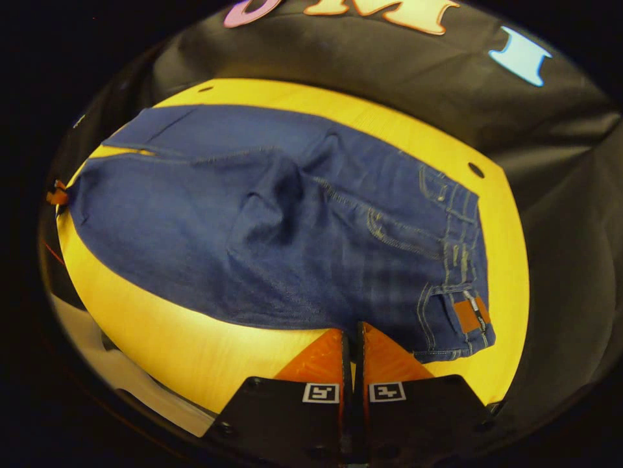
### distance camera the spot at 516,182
38.8 cm

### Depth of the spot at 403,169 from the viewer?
30.3 cm

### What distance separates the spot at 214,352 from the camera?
16.2 cm

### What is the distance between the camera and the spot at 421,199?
27.6 cm

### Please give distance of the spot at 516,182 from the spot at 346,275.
65.6 cm

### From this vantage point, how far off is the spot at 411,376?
7.4 cm

